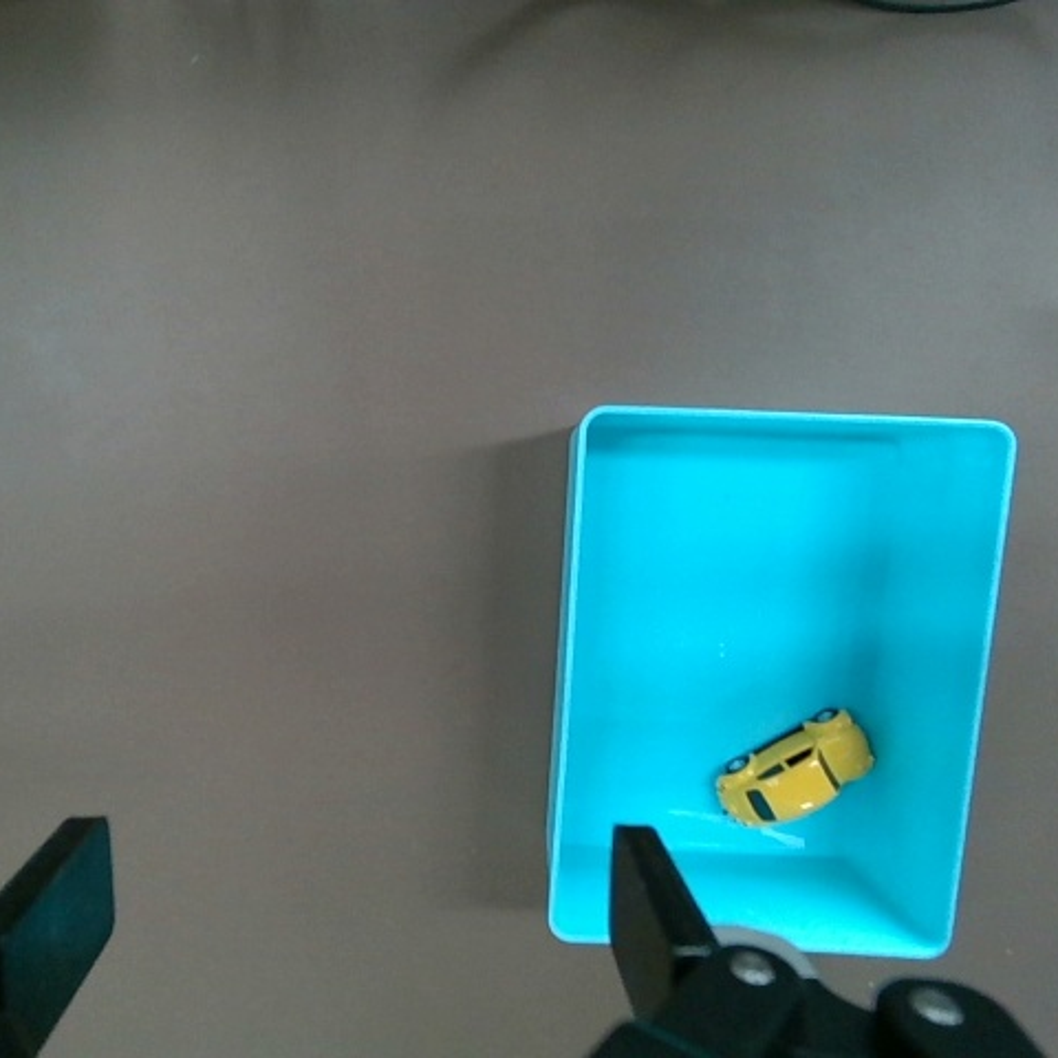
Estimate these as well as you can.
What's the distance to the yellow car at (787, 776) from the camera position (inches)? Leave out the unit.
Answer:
22.0
